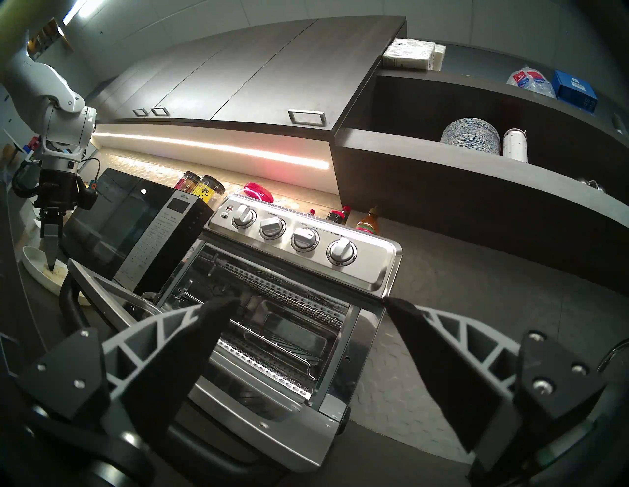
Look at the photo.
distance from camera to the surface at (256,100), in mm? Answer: 764 mm.
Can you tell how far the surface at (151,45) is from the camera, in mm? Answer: 2419 mm.
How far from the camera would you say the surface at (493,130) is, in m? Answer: 0.619 m.
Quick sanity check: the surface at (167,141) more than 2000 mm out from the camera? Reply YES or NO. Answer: NO.
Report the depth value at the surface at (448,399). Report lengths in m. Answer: 0.070 m.
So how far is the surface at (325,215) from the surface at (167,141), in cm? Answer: 89.7 cm.
